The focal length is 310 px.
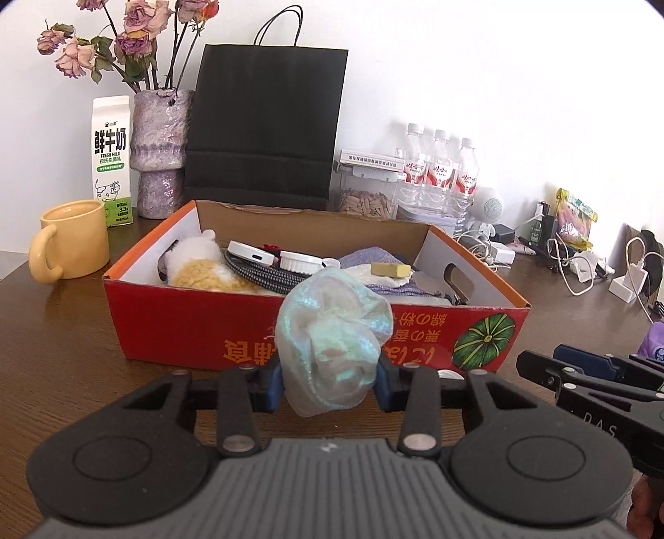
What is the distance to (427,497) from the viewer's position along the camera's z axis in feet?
0.14

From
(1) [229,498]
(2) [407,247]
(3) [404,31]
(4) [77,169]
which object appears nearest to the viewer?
(1) [229,498]

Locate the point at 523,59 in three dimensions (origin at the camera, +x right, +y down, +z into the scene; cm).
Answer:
(47.3, -53.5, 50.6)

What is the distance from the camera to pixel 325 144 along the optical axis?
476 millimetres

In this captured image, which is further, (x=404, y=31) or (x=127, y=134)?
(x=404, y=31)

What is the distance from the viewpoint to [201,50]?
0.46 meters

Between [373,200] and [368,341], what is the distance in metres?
0.44

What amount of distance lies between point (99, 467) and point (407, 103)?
686 millimetres

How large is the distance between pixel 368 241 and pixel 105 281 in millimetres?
328

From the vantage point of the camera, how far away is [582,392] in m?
0.11

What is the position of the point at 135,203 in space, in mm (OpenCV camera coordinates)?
(-413, -156, 550)

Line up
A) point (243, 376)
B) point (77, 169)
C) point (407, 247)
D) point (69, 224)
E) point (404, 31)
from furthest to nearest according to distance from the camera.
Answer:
point (77, 169), point (404, 31), point (407, 247), point (69, 224), point (243, 376)

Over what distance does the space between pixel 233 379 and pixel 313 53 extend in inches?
20.24

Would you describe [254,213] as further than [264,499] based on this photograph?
Yes

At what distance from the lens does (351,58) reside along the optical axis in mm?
508

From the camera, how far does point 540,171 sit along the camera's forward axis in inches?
25.13

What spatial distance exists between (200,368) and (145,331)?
0.05 metres

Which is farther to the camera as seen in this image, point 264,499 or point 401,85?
point 401,85

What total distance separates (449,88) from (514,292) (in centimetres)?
52.9

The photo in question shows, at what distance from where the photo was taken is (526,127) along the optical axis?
58.7 cm

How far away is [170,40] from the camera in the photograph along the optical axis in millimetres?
434

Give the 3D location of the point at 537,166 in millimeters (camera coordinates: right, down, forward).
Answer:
(534, -285, 633)

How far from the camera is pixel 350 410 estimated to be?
20.0 cm
